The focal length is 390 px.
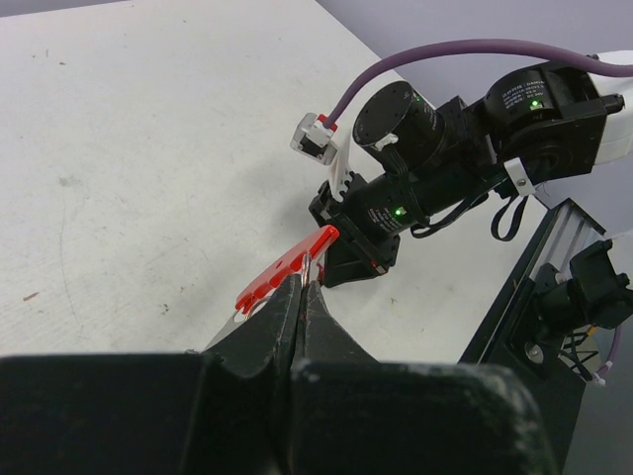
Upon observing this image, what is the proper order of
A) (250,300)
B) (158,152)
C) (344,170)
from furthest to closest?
(158,152) → (344,170) → (250,300)

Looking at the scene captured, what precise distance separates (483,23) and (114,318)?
739 mm

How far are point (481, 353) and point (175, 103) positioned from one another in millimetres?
514

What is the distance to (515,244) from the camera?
0.629 metres

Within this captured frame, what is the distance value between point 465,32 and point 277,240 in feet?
1.819

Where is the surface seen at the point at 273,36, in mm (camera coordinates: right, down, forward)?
(-72, -361, 678)

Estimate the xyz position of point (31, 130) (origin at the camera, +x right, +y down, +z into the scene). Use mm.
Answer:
(-309, -122, 419)

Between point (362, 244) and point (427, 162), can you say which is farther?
point (362, 244)

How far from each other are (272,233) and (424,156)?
220 mm

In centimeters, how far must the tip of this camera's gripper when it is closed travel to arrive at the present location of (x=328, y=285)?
29.3

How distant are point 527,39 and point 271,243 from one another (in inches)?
22.54

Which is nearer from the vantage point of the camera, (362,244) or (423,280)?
(362,244)

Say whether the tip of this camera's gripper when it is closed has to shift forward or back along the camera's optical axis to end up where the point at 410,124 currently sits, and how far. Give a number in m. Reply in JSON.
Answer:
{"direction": "forward", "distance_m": 0.134}

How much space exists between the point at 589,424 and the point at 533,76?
458 millimetres

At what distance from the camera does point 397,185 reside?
0.329 meters

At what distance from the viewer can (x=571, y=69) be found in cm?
27.2

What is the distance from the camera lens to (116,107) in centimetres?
47.5

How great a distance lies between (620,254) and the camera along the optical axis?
0.450 m

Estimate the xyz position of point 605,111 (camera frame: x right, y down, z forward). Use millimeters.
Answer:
(192, -86, 254)

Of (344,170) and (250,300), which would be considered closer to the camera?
(250,300)

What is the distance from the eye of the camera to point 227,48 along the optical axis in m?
0.612

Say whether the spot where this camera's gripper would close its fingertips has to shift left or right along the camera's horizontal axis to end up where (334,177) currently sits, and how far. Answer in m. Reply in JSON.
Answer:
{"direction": "right", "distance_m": 0.023}

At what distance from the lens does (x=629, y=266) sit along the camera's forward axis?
439 mm

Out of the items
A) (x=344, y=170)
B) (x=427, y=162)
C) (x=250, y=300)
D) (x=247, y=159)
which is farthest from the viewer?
(x=247, y=159)

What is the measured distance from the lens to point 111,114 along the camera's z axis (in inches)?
18.39

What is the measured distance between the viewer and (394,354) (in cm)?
44.2

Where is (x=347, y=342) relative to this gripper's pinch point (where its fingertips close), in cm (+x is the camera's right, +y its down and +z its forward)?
(1.2, 0.5, -6.4)
